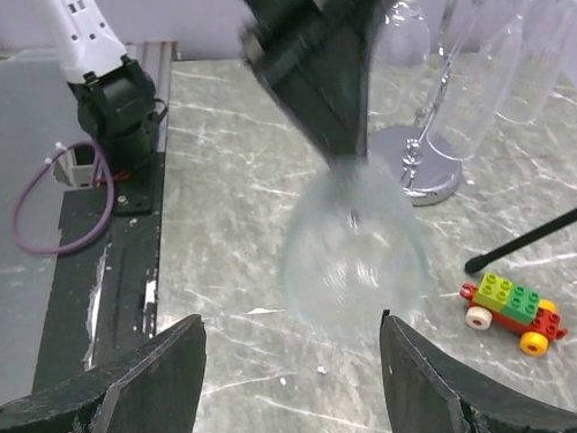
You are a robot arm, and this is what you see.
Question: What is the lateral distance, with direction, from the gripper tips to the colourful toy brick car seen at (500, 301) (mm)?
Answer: Right 212 mm

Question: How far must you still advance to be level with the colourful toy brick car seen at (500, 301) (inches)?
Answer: 8.2 in

